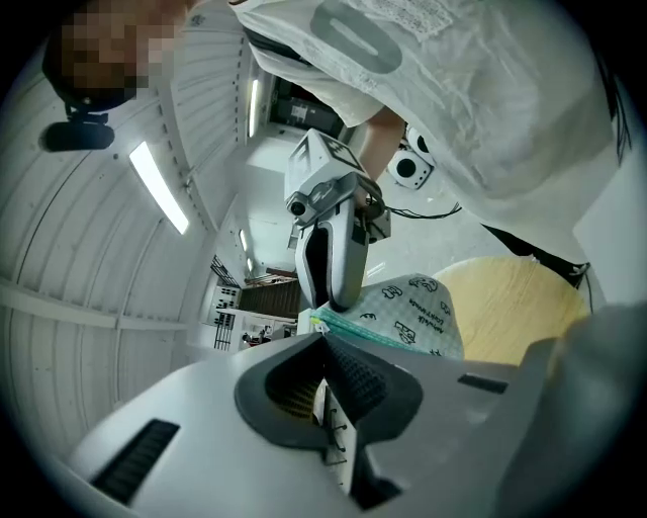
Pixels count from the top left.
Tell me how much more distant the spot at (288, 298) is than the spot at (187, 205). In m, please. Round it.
3.5m

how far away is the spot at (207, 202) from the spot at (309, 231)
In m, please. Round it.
3.5m

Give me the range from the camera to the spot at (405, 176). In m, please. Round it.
1.4m

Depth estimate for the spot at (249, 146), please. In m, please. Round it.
3.0m

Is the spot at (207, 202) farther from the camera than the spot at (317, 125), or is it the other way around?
the spot at (317, 125)

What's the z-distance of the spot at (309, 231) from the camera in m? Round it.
0.2m

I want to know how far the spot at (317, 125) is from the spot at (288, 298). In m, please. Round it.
6.1m

